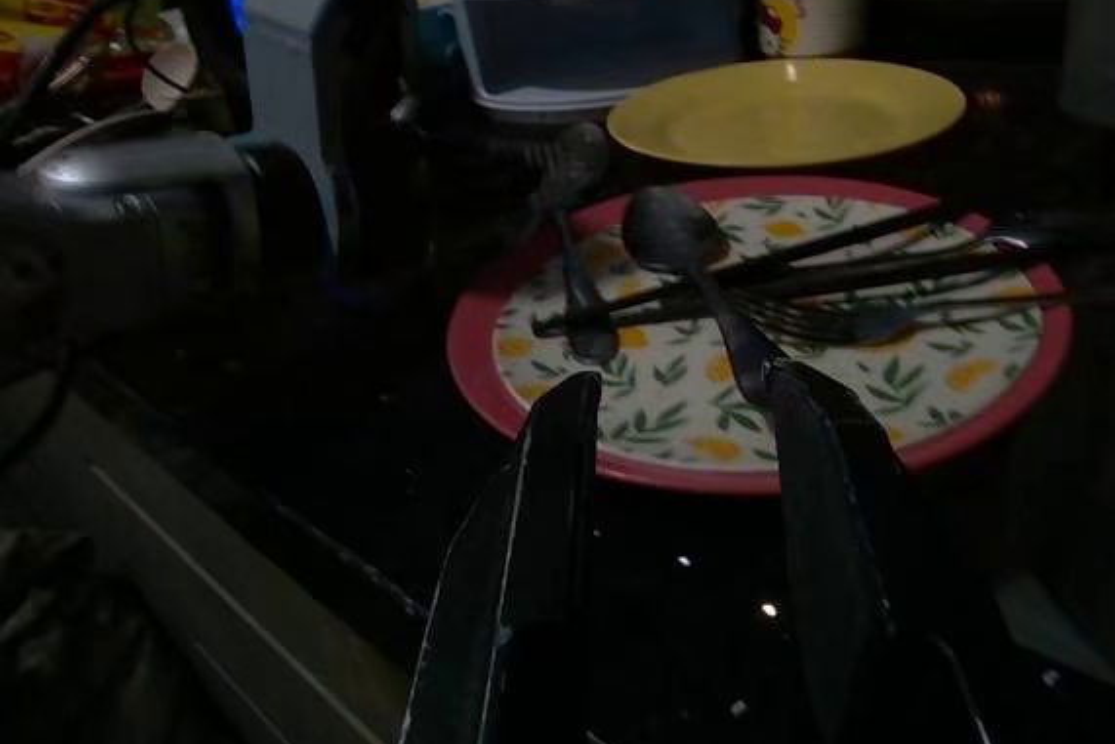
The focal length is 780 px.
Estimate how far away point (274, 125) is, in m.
0.280
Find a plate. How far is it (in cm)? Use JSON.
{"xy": [784, 112], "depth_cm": 51.2}
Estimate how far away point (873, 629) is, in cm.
6.6
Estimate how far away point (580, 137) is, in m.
0.473
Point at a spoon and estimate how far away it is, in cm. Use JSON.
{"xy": [670, 233], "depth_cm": 33.1}
